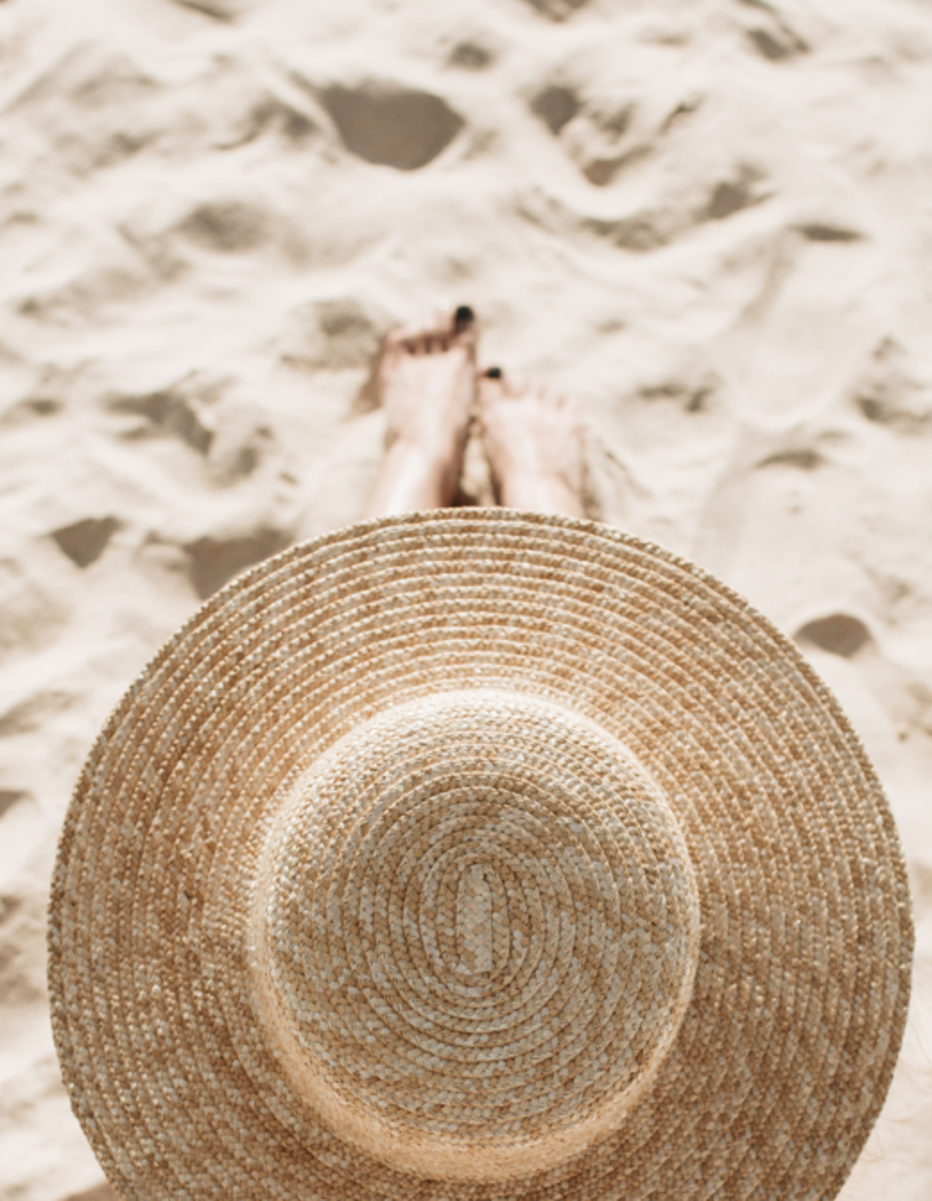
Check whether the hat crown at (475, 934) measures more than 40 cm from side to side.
No.
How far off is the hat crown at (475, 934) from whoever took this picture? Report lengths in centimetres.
58.8 cm or so.
